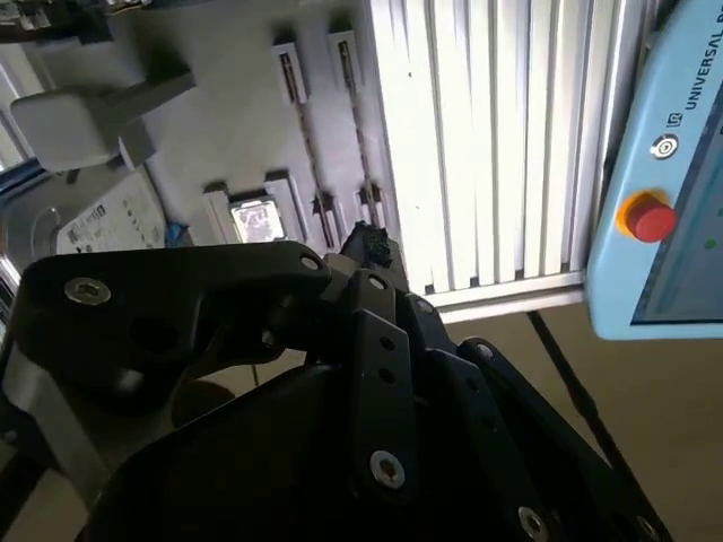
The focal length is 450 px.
Q1. From the spot at pixel (x=611, y=53), how far is the spot at pixel (x=78, y=280) in millimetres?
A1. 346

Q2. Is the spot at pixel (x=611, y=53) or the spot at pixel (x=628, y=278) the nearer one?
A2. spot at pixel (x=611, y=53)

Q3. How far is the spot at pixel (x=620, y=220) from me, looking through this camera in millimetres?
A3. 329

Q4. Is the spot at pixel (x=652, y=451) in front of the spot at pixel (x=719, y=247), as seen from the camera? Reply YES or NO.
A4. NO

Q5. What's the depth of the spot at pixel (x=167, y=256) in this frame in millimetres?
A5. 87

Q6. How far is the spot at pixel (x=78, y=280) from me, looking through this camera in millimetres?
A6. 71

